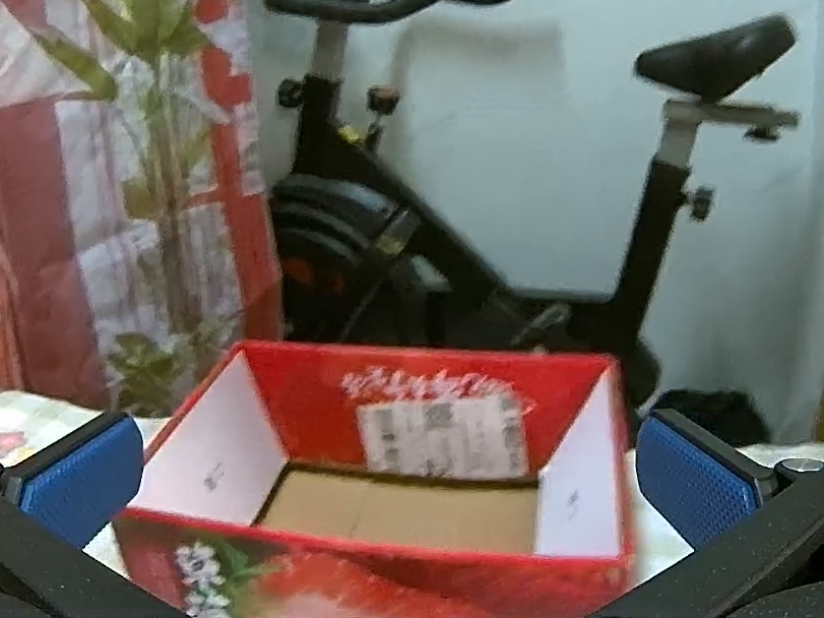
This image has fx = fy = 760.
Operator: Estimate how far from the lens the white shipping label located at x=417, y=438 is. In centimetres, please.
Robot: 61.3 cm
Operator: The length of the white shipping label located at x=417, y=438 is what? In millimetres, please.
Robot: 133 mm
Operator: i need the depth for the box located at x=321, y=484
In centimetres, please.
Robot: 62.9 cm
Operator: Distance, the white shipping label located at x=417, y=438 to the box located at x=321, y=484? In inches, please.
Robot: 3.7 in
